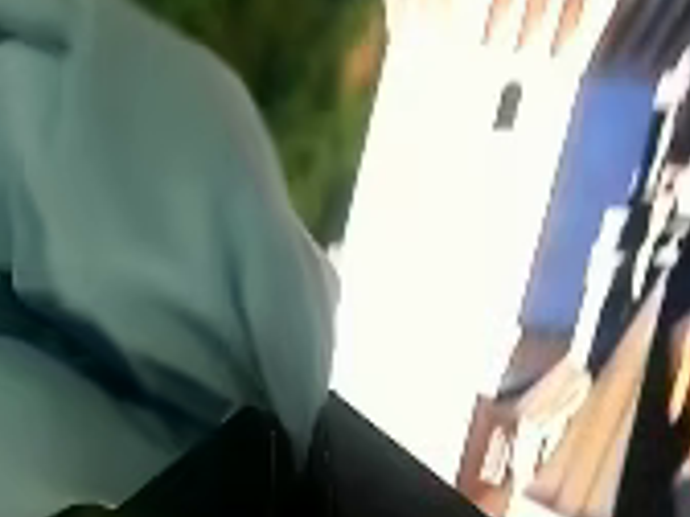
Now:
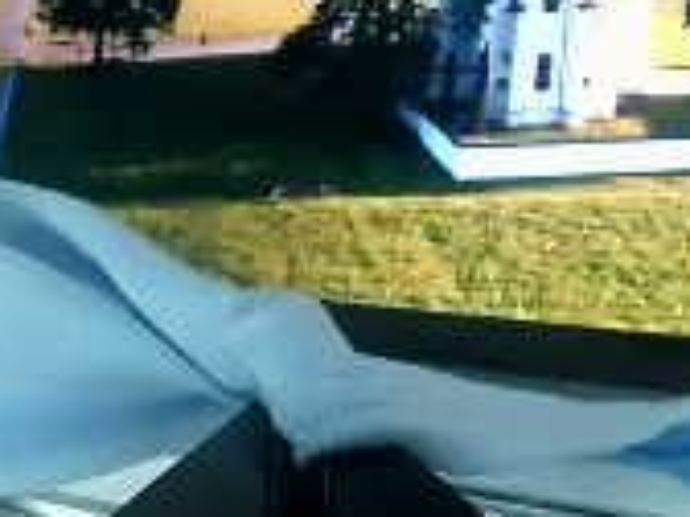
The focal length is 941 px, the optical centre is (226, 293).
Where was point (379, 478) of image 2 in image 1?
on the gripper
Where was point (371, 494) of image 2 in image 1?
on the gripper
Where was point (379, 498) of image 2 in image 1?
on the gripper
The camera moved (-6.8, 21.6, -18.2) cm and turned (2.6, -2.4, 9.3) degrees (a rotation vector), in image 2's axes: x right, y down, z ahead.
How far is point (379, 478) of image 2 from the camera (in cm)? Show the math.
In image 1: it moves with the camera, so can't triangulate
Depth ≈ 13.3 cm
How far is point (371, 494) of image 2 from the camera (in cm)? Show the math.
In image 1: it moves with the camera, so can't triangulate
Depth ≈ 12.9 cm
